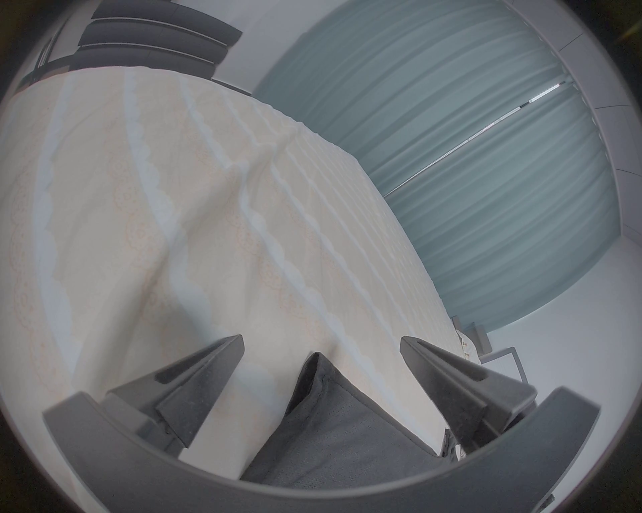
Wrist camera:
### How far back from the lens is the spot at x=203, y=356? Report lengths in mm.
Looks like 61 millimetres.

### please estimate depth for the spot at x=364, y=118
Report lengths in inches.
Roughly 41.8 inches from the viewpoint.

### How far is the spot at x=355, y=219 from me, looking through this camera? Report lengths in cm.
It's 34.1 centimetres away.

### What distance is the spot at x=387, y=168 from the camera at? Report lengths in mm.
Estimated at 1126 millimetres.

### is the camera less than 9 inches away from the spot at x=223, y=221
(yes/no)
yes

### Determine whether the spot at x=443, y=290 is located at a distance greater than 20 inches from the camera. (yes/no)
yes

